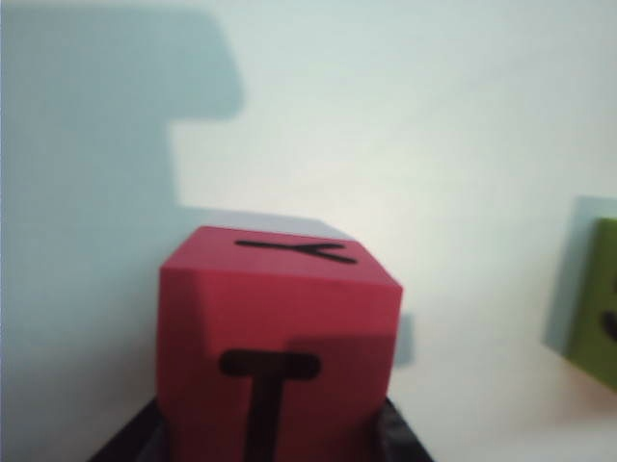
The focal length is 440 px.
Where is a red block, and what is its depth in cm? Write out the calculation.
Pixel: (277, 327)
Endpoints: (157, 342), (393, 353)
Span in the image = sqrt((393 - 157)^2 + (353 - 342)^2) = 236 px
Actual span ≈ 4.7 cm
Distance from the camera = focal length * actual span / span in the image = 440 * 4.7 / 236 = 8.8 cm
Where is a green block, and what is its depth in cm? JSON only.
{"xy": [592, 350], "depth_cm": 14.1}
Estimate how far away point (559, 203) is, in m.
0.146
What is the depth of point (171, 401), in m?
0.087
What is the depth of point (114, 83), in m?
0.121
